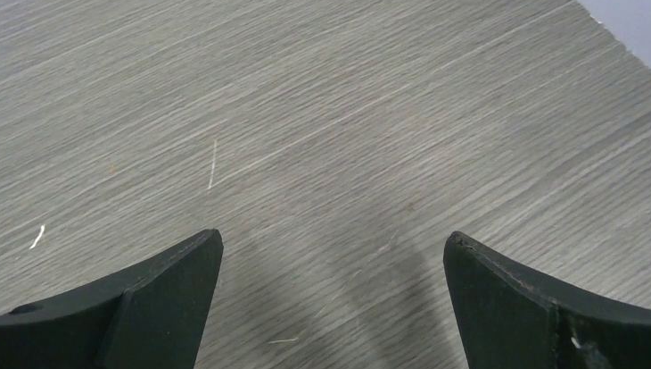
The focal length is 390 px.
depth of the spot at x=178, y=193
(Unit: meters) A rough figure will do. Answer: 0.20 m
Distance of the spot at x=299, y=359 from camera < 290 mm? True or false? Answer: true
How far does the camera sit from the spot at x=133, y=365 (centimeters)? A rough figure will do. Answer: 9 cm
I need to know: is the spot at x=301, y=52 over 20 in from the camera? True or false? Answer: false
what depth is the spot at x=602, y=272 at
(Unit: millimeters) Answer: 170 mm
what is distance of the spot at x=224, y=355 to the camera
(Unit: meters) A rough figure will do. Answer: 0.17 m
